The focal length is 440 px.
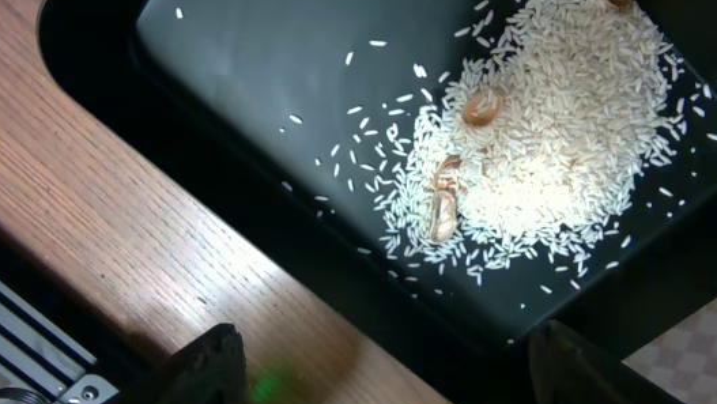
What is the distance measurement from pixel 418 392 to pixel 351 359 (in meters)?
0.044

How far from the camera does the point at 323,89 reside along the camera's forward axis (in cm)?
20.1

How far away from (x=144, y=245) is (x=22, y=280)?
0.074m

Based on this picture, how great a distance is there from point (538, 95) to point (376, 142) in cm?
7.4

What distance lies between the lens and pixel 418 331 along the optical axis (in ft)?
0.737

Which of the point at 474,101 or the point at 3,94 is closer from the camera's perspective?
the point at 474,101

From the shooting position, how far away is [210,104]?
212mm

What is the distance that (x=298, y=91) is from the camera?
203 millimetres

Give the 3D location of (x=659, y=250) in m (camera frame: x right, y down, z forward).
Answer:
(0.143, 0.023, 0.201)

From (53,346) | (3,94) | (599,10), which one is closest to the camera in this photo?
(599,10)

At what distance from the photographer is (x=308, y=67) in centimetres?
19.8

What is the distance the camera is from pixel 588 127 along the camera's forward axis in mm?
185

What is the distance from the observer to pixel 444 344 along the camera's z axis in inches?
9.10

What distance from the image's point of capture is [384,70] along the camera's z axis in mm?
193

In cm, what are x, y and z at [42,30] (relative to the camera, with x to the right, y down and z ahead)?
(-11.4, -6.2, 16.3)

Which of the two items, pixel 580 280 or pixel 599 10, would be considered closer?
pixel 599 10

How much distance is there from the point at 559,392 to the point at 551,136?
14.0cm

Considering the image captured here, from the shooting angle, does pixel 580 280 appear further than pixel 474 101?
Yes

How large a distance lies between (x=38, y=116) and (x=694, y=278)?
318 millimetres

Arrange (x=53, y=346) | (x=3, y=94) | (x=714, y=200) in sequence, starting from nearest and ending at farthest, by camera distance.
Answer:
(x=714, y=200), (x=3, y=94), (x=53, y=346)

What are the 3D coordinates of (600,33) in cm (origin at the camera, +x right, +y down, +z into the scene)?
(9.9, -6.9, 17.2)

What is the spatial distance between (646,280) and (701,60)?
0.326ft

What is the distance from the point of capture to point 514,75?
0.601 feet
